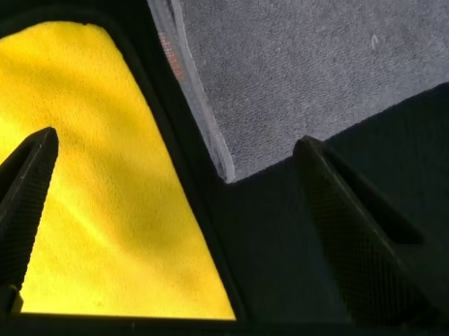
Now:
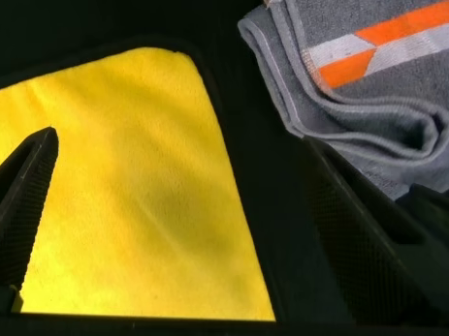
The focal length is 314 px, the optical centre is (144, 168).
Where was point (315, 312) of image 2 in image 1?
[280, 304]
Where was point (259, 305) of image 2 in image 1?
[217, 304]
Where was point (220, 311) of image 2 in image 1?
[172, 313]
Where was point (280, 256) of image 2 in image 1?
[236, 247]
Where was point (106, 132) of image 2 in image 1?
[13, 127]
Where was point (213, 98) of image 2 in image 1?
[138, 74]
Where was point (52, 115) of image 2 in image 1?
out of view
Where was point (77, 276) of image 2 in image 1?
hidden
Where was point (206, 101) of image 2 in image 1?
[129, 79]
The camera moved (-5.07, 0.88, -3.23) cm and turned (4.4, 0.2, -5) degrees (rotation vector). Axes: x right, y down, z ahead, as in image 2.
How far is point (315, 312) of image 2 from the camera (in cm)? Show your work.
Match in image 1: (280, 304)
Lens distortion: small
Corrected for the turn = (280, 304) rotated by (-4.4, -0.2, 5) degrees = (270, 345)
Disparity in x = 270 - 315 = -45 px
Pixels from centre = 270 - 144 = 126 px
Depth = (focal length · move right - pixels from centre · move ahead) / disparity = (314 · (-5.07) - 126 · (-3.23)) / (-45) = (-1591.98 - (-406.98)) / (-45) = -1185 / (-45) = 26.3 cm
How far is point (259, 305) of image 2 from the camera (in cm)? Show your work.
Match in image 1: (217, 304)
Lens distortion: small
Corrected for the turn = (217, 304) rotated by (-4.4, -0.2, 5) degrees = (205, 340)
Disparity in x = 205 - 259 = -54 px
Pixels from centre = 205 - 144 = 61 px
Depth = (focal length · move right - pixels from centre · move ahead) / disparity = (314 · (-5.07) - 61 · (-3.23)) / (-54) = (-1591.98 - (-197.03)) / (-54) = -1394.95 / (-54) = 25.8 cm
